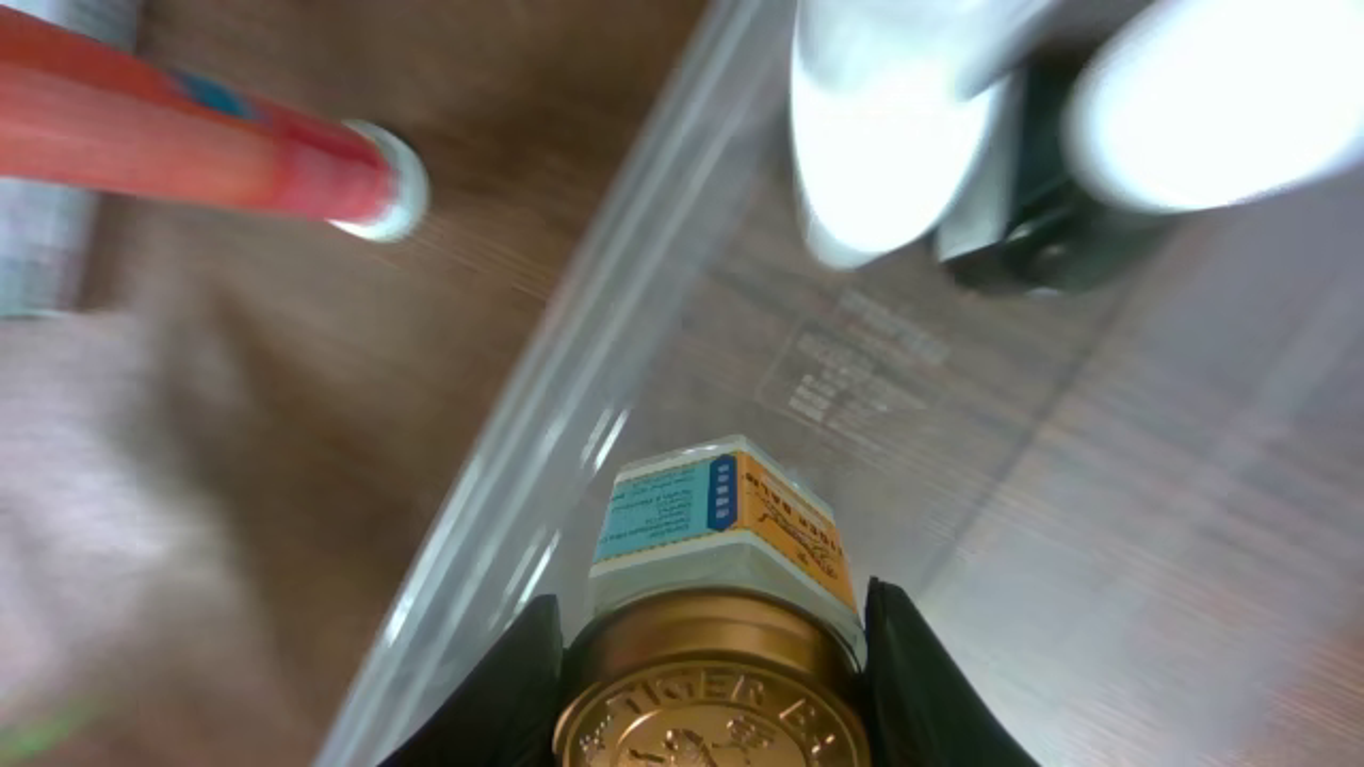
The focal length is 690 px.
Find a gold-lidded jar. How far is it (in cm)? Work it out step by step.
Location: (712, 672)
Edges: (567, 677), (855, 677)
Size in pixels = 855 - 567 = 288 px
Physical size ≈ 3.3 cm
Depth = focal length * physical size / size in pixels = 690 * 3.3 / 288 = 7.9 cm
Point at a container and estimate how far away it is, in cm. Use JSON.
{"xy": [1077, 457], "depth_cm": 20.5}
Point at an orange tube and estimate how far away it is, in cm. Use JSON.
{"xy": [116, 126], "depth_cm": 12.7}
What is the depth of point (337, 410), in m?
0.238
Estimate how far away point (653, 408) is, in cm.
22.1
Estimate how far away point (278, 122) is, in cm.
16.8
